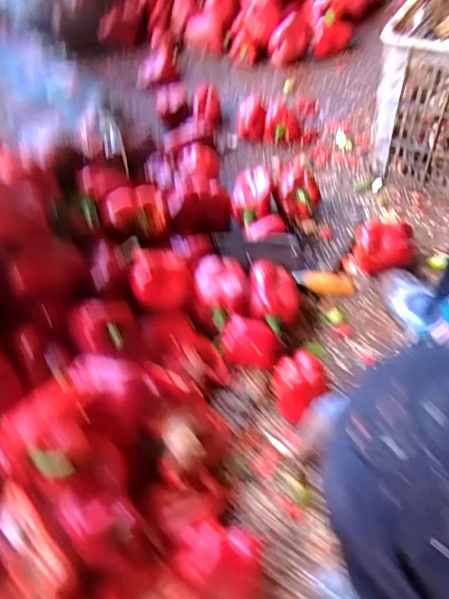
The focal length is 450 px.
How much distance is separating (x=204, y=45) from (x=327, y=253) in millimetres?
1020

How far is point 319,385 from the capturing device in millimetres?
647

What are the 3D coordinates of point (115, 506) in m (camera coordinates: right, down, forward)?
(-0.122, 0.230, 0.504)

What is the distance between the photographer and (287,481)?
2.097ft

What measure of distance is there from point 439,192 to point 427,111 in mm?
177

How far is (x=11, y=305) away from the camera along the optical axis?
622 millimetres

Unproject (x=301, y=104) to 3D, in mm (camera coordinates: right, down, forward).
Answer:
(206, -518, 1217)

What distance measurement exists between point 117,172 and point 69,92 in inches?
10.83

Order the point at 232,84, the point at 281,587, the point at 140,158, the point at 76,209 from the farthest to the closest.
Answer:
the point at 232,84 → the point at 140,158 → the point at 76,209 → the point at 281,587

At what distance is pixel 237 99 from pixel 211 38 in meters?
0.31

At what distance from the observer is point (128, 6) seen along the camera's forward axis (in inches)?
62.04

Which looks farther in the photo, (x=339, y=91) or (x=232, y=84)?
(x=232, y=84)

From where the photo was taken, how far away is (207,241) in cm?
83.0

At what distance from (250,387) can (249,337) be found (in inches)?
3.26

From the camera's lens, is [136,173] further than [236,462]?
Yes

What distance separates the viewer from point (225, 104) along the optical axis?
54.08 inches

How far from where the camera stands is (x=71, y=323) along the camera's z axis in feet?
2.17

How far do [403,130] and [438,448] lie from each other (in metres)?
0.85

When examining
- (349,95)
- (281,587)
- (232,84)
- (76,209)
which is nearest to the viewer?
(281,587)

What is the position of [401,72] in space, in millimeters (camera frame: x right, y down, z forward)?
(309, -395, 795)

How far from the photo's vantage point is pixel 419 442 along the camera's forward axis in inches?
7.47

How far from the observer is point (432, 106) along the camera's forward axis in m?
0.83

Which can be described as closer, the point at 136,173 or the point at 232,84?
the point at 136,173
